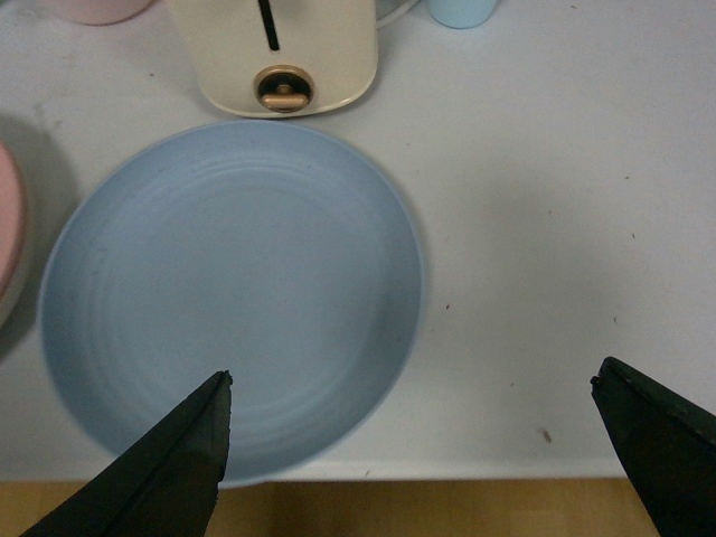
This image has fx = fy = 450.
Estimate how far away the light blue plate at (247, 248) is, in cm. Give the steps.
Physical span: about 22.3 cm
Edge pixels: (55, 244), (408, 349)
Span in pixels = sqrt((408 - 55)^2 + (349 - 244)^2) = 368 px
Depth = focal length * physical span / span in pixels = 450 * 22.3 / 368 = 27.3 cm
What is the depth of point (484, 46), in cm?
36.4
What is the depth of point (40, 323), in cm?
25.3
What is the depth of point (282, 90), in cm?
28.5
